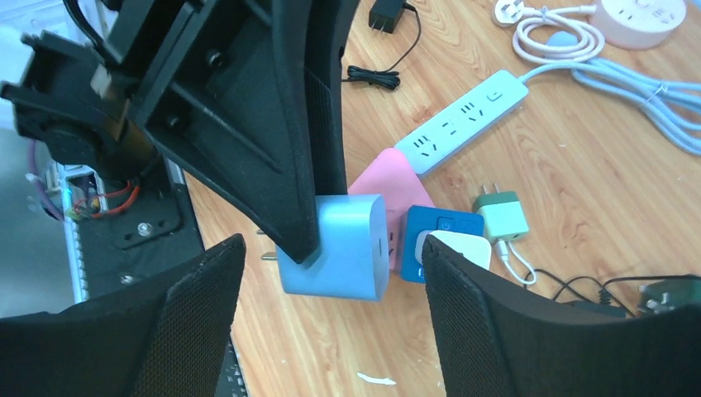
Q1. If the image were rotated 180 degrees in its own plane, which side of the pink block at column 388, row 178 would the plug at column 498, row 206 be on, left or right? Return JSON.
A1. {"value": "left"}

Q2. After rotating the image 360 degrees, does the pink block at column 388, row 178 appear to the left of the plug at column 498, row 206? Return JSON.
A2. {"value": "yes"}

